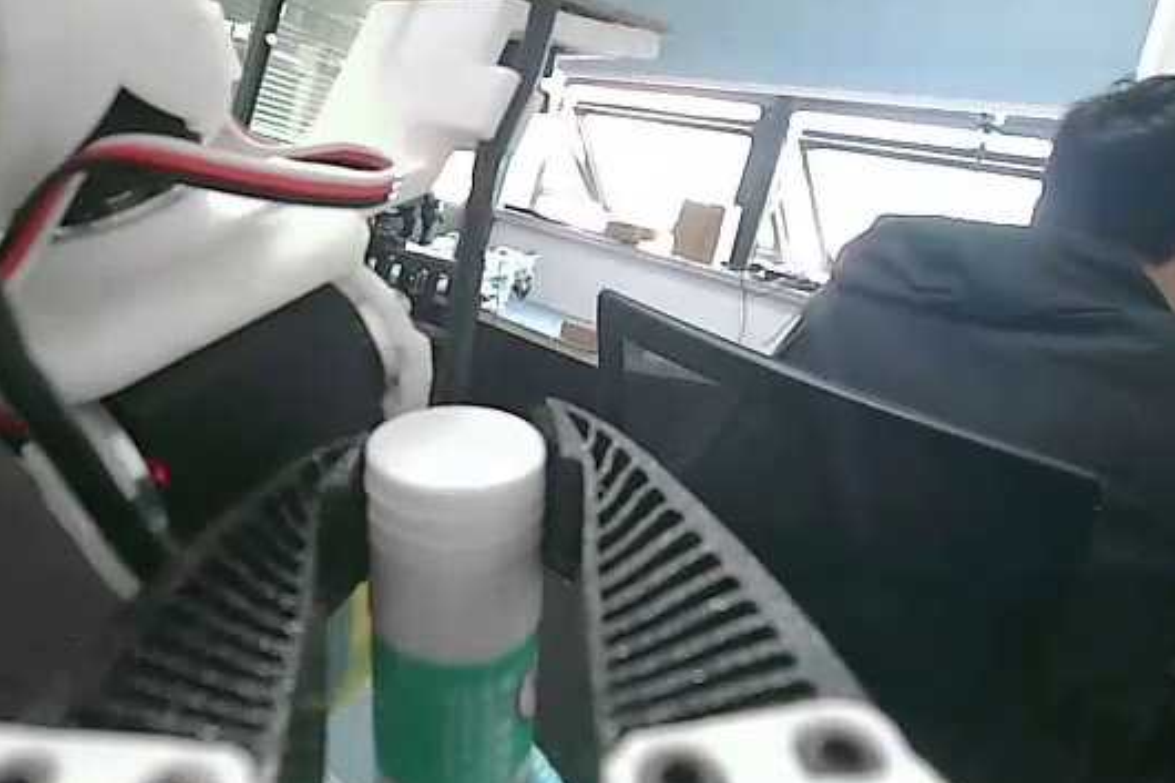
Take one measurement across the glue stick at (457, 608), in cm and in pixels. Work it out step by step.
Actual size ≈ 2.1 cm
Opposite edges: (371, 608), (542, 608)
Size in the image = 542 - 371 = 171 px
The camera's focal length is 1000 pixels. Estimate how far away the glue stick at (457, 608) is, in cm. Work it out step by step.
Depth = focal length × actual size / size in the image = 1000 × 2.1 / 171 = 12.3 cm
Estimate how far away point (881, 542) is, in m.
0.70
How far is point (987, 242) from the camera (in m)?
0.87
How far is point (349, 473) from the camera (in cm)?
11.7
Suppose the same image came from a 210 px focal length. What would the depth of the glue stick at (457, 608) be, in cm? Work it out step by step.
Depth = focal length × actual size / size in the image = 210 × 2.1 / 171 = 2.6 cm
